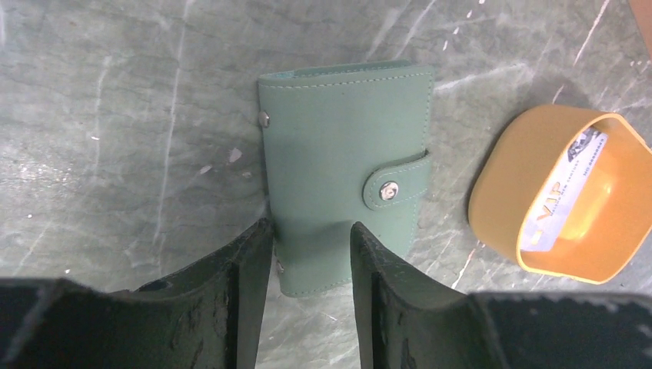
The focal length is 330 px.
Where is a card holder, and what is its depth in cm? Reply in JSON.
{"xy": [345, 114], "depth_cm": 13.0}
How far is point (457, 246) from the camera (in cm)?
23.4
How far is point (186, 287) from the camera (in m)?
0.073
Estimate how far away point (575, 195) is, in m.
0.220
